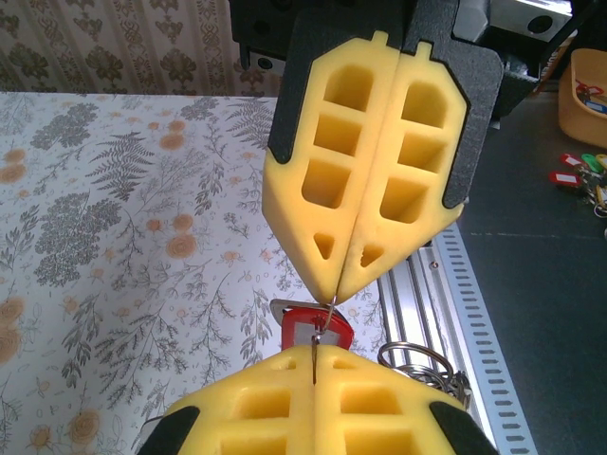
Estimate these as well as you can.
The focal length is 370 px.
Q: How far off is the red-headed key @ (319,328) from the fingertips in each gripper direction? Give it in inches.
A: 0.1 to the right, 0.1 up, 0.4 forward
